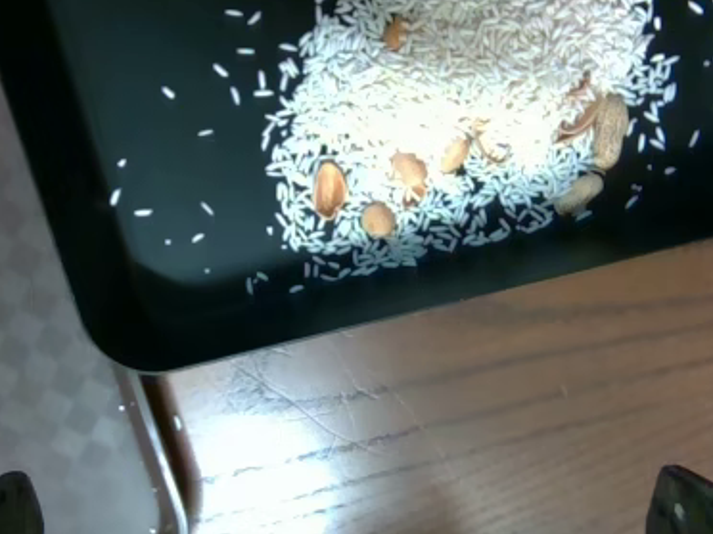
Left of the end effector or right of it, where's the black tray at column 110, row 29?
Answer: left
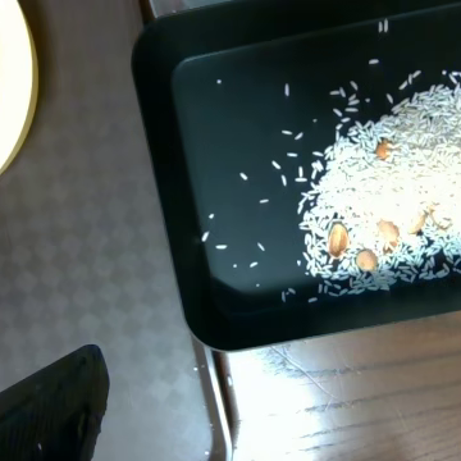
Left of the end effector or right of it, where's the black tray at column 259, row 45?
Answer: left
